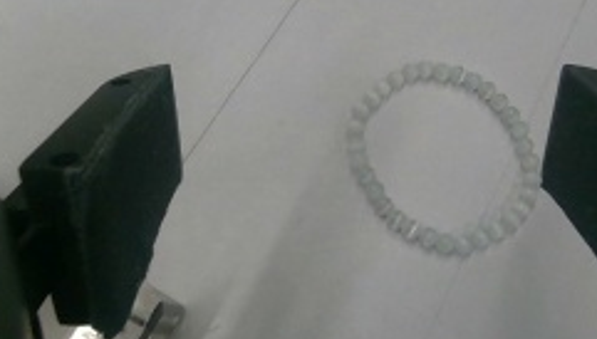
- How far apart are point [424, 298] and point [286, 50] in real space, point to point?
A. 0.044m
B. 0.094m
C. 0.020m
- B.
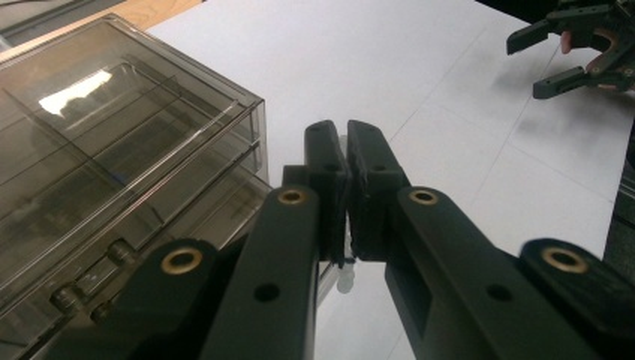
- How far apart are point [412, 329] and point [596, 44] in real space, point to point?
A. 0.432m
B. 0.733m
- A.
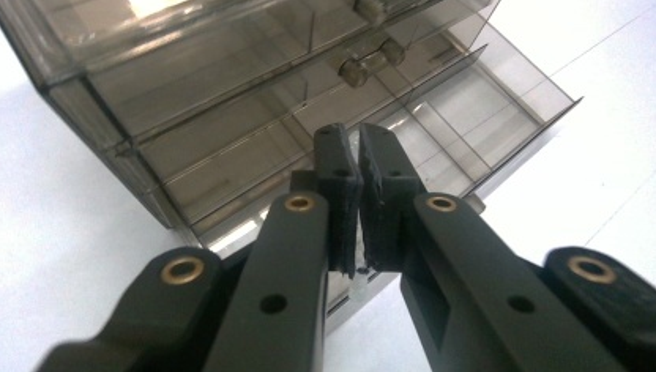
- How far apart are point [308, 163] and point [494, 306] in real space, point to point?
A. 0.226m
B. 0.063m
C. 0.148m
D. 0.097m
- C.
